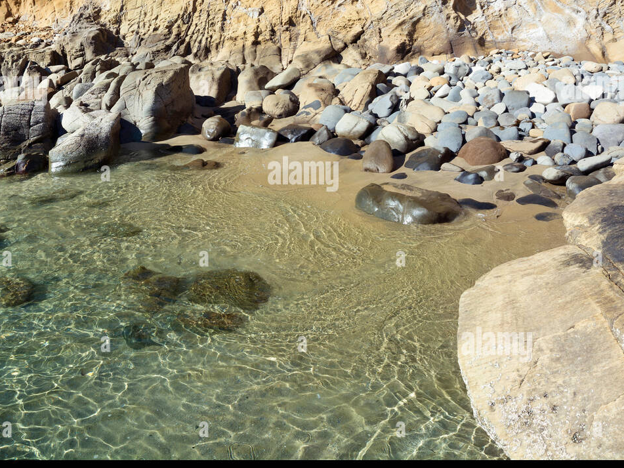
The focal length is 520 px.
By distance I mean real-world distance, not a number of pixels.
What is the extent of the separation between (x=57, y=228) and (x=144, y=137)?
4675 mm

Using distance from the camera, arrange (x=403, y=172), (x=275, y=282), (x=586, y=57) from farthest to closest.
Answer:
(x=586, y=57), (x=403, y=172), (x=275, y=282)

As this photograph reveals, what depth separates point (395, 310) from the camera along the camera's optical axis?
499 cm

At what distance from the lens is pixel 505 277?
491cm

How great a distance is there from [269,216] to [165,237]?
4.78ft

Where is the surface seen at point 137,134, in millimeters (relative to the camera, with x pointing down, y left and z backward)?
(-2184, 3822, -11157)

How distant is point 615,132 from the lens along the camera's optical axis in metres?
8.22

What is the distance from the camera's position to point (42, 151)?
10351 mm

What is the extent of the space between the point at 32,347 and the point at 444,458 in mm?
3463

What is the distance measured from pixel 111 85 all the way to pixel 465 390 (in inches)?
436

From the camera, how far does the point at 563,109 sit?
933 cm

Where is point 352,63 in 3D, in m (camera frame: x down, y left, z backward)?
(-4.36, -1.02, -13.03)

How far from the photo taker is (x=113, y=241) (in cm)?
650

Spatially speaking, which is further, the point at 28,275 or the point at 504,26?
the point at 504,26

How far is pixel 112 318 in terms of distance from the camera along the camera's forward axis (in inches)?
193

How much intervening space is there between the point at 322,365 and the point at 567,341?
6.04 ft

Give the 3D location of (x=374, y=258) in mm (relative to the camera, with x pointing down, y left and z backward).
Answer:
(281, -719, -5969)

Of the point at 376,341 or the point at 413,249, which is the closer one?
the point at 376,341

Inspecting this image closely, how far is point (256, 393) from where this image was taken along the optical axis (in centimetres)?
400

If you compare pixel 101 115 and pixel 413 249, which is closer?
pixel 413 249

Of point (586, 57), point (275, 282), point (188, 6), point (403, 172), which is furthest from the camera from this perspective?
point (188, 6)

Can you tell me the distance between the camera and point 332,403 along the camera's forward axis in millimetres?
3907
